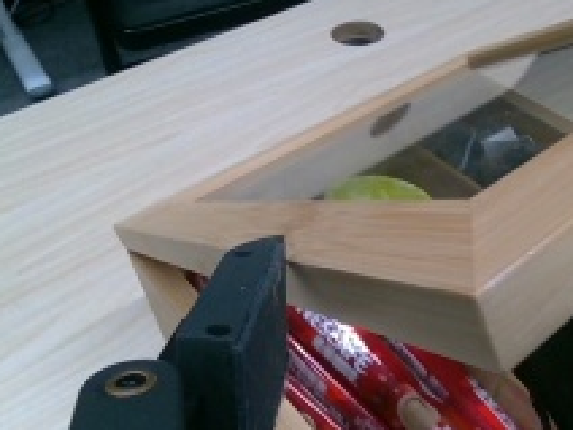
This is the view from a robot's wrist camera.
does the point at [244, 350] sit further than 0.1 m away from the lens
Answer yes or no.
No.
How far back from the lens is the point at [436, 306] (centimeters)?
8.0 cm.
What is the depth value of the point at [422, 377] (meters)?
0.210 m.
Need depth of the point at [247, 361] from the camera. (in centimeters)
7.6 cm.
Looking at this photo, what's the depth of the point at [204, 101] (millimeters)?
494 mm.
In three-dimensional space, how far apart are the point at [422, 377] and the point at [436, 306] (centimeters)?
14.1 cm.
